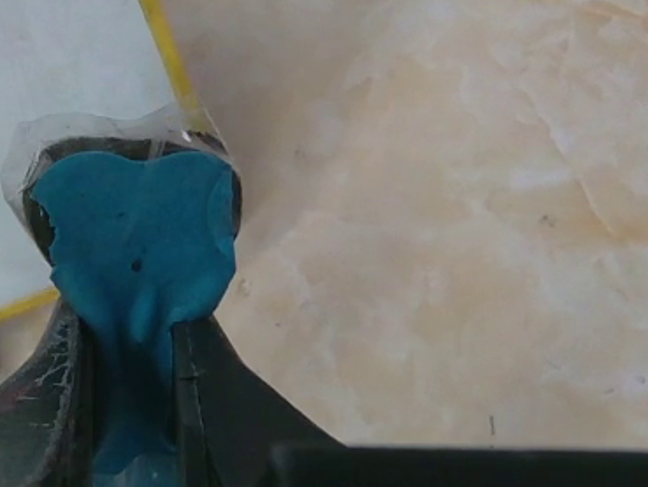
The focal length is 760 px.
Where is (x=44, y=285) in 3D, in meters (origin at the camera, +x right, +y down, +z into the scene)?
(-0.107, 0.017, 0.279)

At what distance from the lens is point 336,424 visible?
0.980 feet

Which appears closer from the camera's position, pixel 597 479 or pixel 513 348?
pixel 597 479

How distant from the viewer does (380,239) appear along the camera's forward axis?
12.50 inches

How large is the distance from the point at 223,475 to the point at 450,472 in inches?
1.45

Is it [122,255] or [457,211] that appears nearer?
[122,255]

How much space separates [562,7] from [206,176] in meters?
0.272

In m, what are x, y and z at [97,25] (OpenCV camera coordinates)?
(-0.071, -0.069, 0.228)

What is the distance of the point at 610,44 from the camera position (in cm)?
34.1

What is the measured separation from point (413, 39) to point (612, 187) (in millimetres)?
100

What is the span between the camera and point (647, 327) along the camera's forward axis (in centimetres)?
31.2

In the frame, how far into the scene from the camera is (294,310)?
0.309 m

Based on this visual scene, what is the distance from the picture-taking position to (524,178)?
326mm

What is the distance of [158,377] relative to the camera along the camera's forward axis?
4.79 inches

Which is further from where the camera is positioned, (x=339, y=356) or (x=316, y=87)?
(x=316, y=87)

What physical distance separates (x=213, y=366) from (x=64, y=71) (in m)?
0.163

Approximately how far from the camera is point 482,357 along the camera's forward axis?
0.307m

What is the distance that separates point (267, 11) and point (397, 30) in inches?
2.29

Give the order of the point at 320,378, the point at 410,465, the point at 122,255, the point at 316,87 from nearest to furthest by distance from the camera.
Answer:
the point at 410,465 → the point at 122,255 → the point at 320,378 → the point at 316,87

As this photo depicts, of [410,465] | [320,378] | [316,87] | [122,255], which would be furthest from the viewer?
[316,87]

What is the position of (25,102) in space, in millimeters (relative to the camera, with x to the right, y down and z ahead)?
(-98, -46, 235)

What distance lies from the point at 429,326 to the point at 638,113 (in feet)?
0.403

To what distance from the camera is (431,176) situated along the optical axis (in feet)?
1.067
